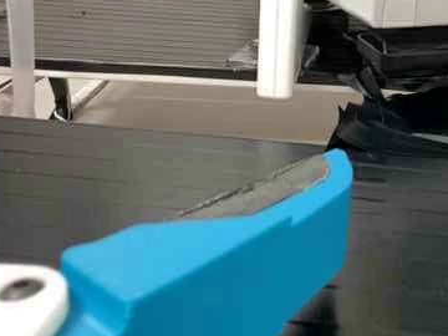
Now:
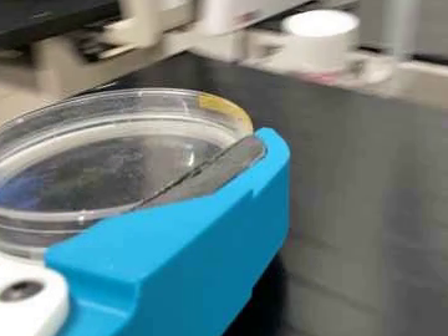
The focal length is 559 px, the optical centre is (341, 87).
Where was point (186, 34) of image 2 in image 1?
out of view
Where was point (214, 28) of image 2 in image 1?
out of view
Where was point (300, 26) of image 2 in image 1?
out of view
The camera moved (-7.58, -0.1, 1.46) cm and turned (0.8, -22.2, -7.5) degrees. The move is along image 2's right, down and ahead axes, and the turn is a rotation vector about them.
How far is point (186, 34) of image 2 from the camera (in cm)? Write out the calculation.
Same point in image 1: out of view, so can't triangulate
Estimated depth: about 40.1 cm
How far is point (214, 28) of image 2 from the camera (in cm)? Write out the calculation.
Same point in image 1: out of view, so can't triangulate
Estimated depth: about 38.9 cm
